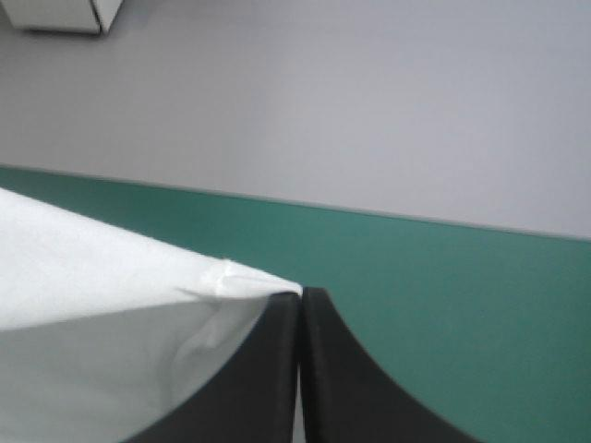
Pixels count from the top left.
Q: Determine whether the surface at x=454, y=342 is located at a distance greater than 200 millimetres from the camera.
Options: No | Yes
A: Yes
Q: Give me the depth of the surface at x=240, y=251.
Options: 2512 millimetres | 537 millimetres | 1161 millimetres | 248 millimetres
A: 537 millimetres
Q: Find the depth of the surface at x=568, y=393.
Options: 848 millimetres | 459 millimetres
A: 459 millimetres
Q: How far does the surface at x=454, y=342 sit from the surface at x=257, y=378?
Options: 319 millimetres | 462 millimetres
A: 462 millimetres
